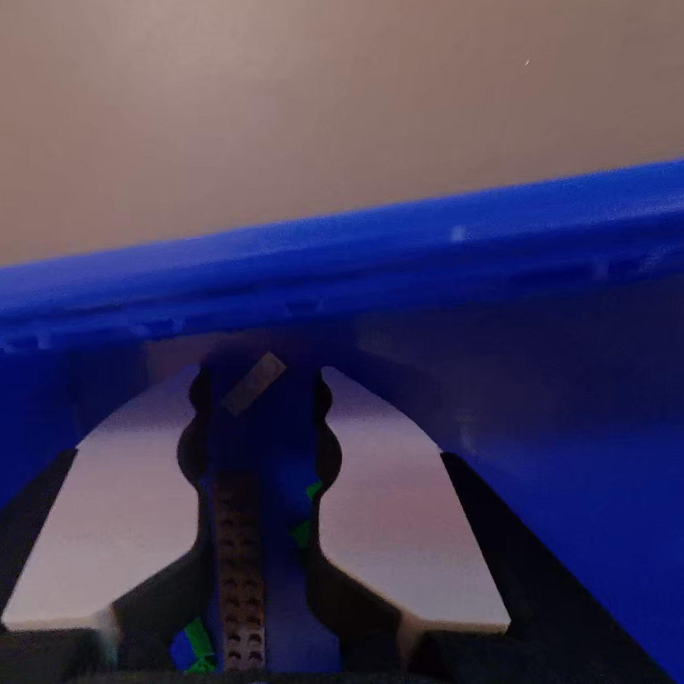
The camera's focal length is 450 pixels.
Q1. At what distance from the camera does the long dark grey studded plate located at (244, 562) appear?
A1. 15.1 cm.

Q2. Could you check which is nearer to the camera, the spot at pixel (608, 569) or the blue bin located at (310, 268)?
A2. The blue bin located at (310, 268).

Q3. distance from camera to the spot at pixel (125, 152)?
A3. 13.7 cm.

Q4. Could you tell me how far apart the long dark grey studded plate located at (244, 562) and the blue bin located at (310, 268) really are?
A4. 13.7 cm.

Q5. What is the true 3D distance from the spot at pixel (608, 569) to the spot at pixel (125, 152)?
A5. 21.3 cm.

